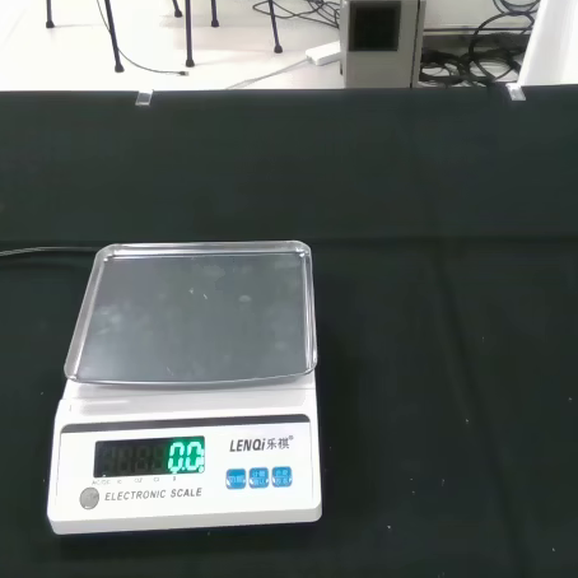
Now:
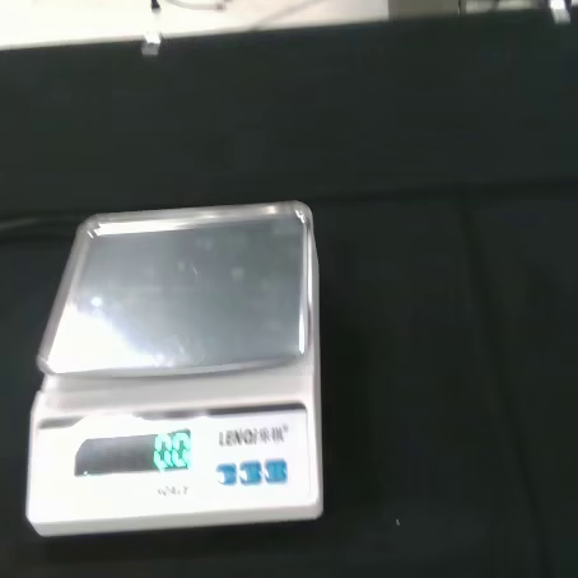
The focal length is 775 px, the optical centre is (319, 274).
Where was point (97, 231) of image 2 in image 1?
[112, 256]
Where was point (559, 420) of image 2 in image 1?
[529, 442]
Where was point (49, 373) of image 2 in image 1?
[74, 381]
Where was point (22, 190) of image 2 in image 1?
[25, 222]
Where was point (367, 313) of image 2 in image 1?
[355, 344]
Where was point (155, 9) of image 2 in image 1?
[119, 71]
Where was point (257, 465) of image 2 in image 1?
[265, 471]
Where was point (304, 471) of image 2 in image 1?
[308, 477]
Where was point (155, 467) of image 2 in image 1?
[169, 471]
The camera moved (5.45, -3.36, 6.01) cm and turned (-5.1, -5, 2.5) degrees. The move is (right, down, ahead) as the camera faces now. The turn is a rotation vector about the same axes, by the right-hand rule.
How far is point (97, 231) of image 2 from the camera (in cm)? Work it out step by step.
In image 1: (112, 256)
Lens distortion: small
Corrected for the turn = (112, 256) rotated by (5.1, 5, -2.5) degrees = (180, 195)
Parallax in x = 180 − 97 = 83 px
Pixels from centre = 180 − 319 = -139 px
Depth = (focal length × move right − pixels from centre × move ahead) ÷ parallax = (775 × 5.45 − (-139) × 6.01) ÷ 83 = (4223.75 − (-835.39)) ÷ 83 = 5059.14 ÷ 83 = 61.0 cm
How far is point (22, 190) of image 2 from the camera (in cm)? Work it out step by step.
In image 1: (25, 222)
Lens distortion: small
Corrected for the turn = (25, 222) rotated by (5.1, 5, -2.5) degrees = (94, 166)
Parallax in x = 94 − 22 = 72 px
Pixels from centre = 94 − 319 = -225 px
Depth = (focal length × move right − pixels from centre × move ahead) ÷ parallax = (775 × 5.45 − (-225) × 6.01) ÷ 72 = (4223.75 − (-1352.25)) ÷ 72 = 5576 ÷ 72 = 77.4 cm
